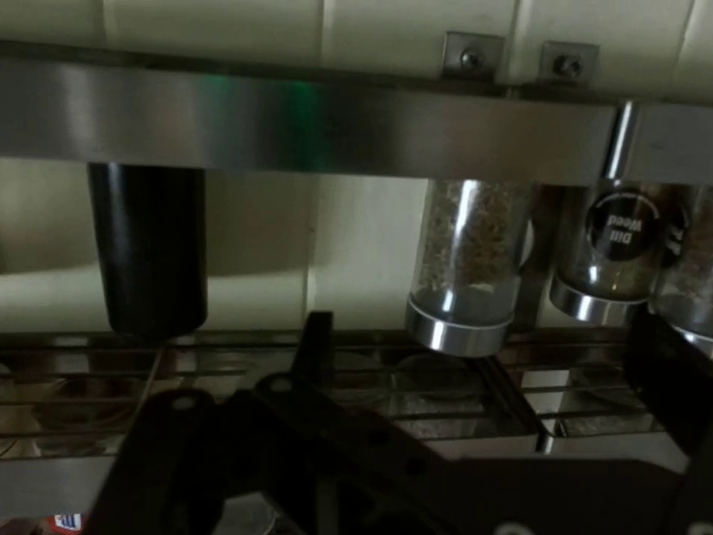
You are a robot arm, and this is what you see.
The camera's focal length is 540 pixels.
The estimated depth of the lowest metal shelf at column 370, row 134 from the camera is 6.1 inches.
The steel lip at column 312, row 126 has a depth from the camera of 6.0 inches.
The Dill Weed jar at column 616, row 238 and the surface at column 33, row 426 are 9.6 inches apart.
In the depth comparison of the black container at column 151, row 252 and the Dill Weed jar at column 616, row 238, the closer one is the black container.
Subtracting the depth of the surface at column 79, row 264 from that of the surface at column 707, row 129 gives -2.9 inches.
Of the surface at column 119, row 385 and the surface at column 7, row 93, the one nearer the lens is the surface at column 7, row 93.
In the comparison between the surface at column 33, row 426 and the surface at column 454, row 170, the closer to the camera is the surface at column 454, row 170.
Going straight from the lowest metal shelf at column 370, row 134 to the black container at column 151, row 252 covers 3.7 inches.
